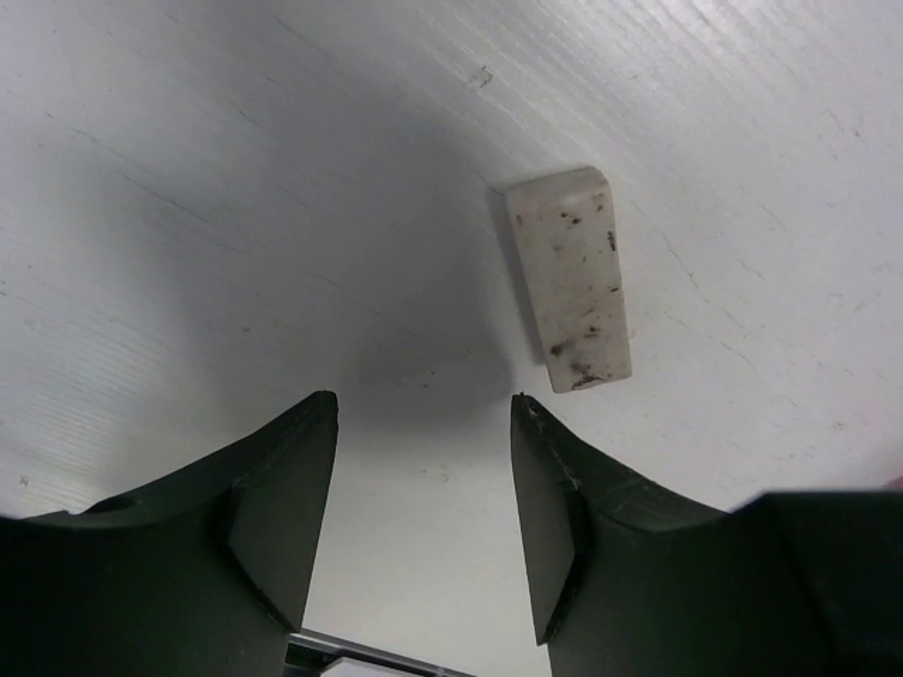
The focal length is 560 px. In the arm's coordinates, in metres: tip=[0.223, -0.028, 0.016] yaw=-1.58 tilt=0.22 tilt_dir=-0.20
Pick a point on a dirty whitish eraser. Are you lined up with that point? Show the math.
Dirty whitish eraser: pixel (562, 215)
Going straight down, the gripper lands at: (420, 384)
Error right in the picture ≈ 0.029 m
Error up in the picture ≈ 0.058 m
Picture right, in the arm's axes = (cos(yaw), sin(yaw)) = (cos(-1.58), sin(-1.58)) = (-0.009, -1.000)
Picture up, in the arm's axes = (-sin(yaw), cos(yaw)) = (1.000, -0.009)
Move = error right × picture right + error up × picture up = 0.029 × (-0.009, -1.000) + 0.058 × (1.000, -0.009) = (0.058, -0.030) m
Target = tip + move = (0.223, -0.028) + (0.058, -0.030) = (0.281, -0.058) m
Distance to move = √(0.058² + (-0.030)²) = 0.065 m
Lined up (within 0.02 m)? 0.065 ≥ 0.02, so no
